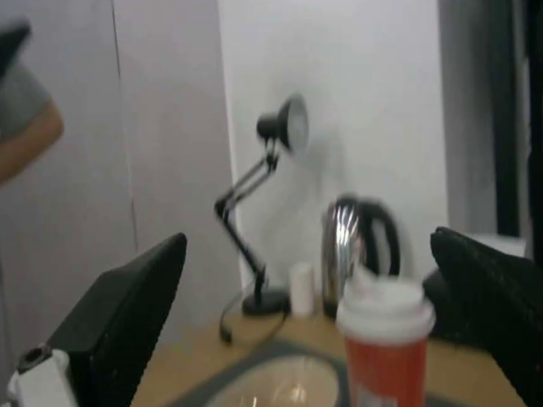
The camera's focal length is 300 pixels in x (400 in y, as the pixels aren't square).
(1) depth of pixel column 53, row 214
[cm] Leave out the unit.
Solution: 101.0
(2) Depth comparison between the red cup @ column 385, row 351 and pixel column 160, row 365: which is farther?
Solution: pixel column 160, row 365
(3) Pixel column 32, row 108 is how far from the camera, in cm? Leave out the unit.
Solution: 70.2
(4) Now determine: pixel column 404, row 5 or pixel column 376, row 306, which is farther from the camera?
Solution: pixel column 404, row 5
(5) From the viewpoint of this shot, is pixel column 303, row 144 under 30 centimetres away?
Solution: no
